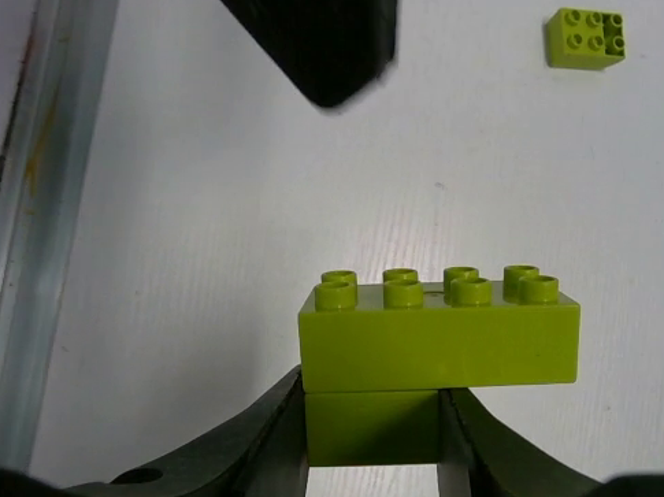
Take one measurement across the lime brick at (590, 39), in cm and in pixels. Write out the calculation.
Physical span: about 5.1 cm
Endpoints: (546, 39), (623, 39)
Span in the image = 623 - 546 = 77 px
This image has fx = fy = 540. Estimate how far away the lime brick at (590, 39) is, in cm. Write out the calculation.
Depth = focal length * physical span / span in the image = 540 * 5.1 / 77 = 35.8 cm
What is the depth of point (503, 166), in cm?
35.7
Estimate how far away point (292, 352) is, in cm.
31.6
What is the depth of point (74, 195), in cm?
29.1
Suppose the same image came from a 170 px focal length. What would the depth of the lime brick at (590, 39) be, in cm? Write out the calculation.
Depth = focal length * physical span / span in the image = 170 * 5.1 / 77 = 11.3 cm
